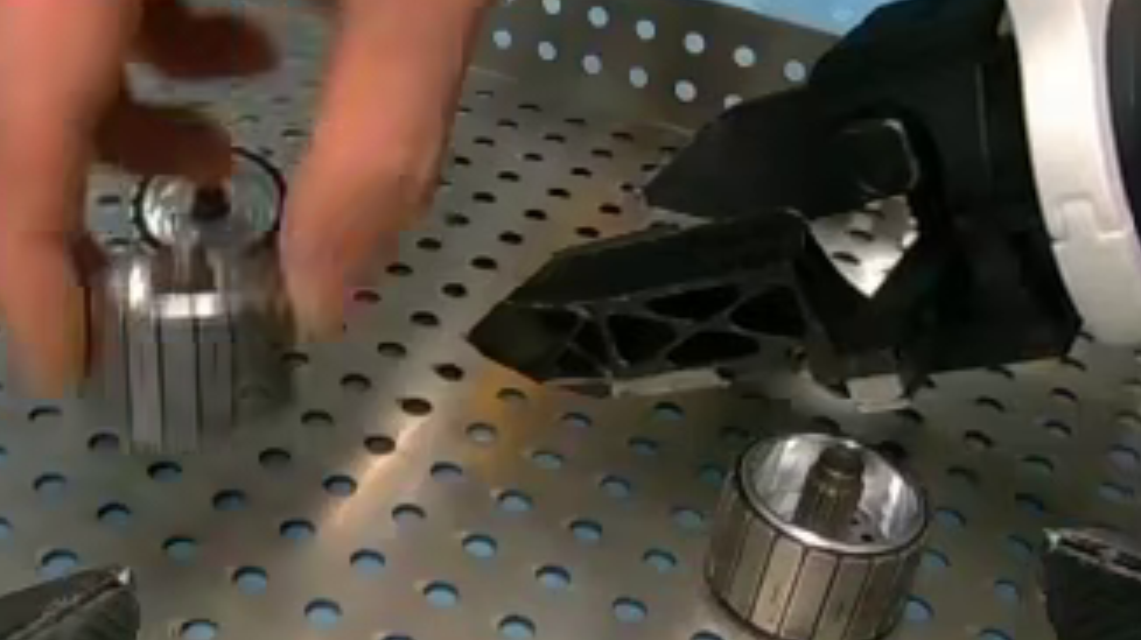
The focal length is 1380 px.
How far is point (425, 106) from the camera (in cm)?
20.9
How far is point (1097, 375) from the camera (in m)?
0.307
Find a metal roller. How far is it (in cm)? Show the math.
Pixel: (817, 529)
Edges: (720, 511), (915, 570)
Size in the image = sqrt((915 - 720)^2 + (570 - 511)^2) = 204 px
Physical size ≈ 3.3 cm
Distance = focal length * physical size / size in the image = 1380 * 3.3 / 204 = 22.3 cm
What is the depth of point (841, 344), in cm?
22.4
